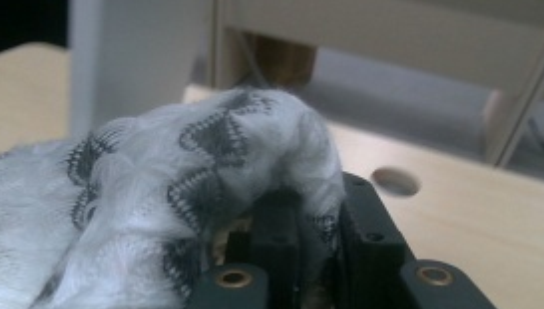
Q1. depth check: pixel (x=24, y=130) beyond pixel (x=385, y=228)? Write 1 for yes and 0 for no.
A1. 1

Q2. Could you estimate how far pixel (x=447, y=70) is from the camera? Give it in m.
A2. 1.57 m

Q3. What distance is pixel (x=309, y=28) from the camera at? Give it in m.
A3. 1.67 m

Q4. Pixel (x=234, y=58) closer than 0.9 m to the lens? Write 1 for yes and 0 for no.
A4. 0

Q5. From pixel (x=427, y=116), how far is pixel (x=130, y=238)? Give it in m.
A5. 2.12 m

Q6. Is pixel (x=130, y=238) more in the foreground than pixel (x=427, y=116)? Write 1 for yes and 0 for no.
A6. 1

